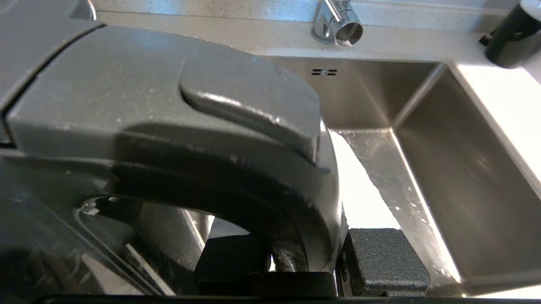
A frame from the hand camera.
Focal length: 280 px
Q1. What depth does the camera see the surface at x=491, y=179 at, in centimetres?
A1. I'd say 44.3 centimetres.

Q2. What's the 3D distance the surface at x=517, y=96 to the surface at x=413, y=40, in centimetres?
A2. Estimated: 20.6 centimetres.

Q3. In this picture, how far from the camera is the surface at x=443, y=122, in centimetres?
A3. 52.6 centimetres.

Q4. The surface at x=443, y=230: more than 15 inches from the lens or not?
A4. Yep.

